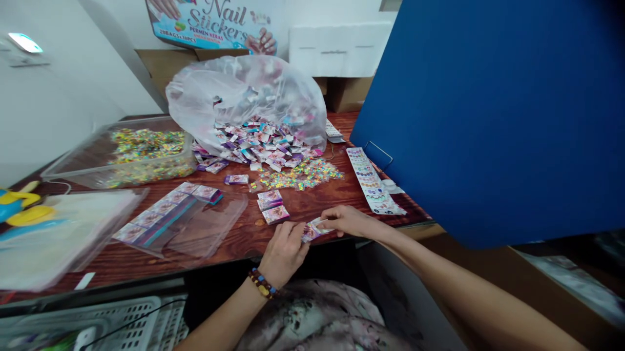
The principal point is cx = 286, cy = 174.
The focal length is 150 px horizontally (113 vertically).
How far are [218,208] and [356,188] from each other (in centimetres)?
43.3

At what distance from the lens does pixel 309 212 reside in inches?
16.64

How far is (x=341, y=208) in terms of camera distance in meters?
0.291

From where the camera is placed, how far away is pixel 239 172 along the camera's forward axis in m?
0.569

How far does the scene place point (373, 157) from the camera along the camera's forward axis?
0.580 m

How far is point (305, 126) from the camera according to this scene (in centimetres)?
60.5

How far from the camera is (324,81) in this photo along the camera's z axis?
2.993 feet

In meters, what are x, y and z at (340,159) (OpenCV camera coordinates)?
(0.216, -0.078, 0.621)

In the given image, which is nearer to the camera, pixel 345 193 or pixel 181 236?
pixel 181 236

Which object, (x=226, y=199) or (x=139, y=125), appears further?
(x=139, y=125)

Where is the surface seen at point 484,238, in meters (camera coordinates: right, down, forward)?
(0.597, 0.259, 0.463)

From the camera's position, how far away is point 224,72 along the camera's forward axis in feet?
2.035

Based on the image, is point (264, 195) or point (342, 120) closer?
point (264, 195)

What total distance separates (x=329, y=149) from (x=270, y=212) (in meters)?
0.457

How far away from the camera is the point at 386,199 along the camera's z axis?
0.420 metres

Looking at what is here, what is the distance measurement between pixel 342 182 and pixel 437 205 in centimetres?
32.0

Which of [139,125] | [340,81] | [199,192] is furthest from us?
[340,81]

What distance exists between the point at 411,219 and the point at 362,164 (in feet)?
0.831

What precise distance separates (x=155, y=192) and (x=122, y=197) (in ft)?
0.253

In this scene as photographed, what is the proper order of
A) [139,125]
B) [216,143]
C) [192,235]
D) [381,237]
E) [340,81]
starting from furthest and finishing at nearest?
1. [340,81]
2. [139,125]
3. [216,143]
4. [192,235]
5. [381,237]

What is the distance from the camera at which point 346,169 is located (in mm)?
566

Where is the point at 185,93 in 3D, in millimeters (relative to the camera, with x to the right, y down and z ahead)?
(-297, -318, 454)

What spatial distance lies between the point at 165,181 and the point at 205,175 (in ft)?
0.460
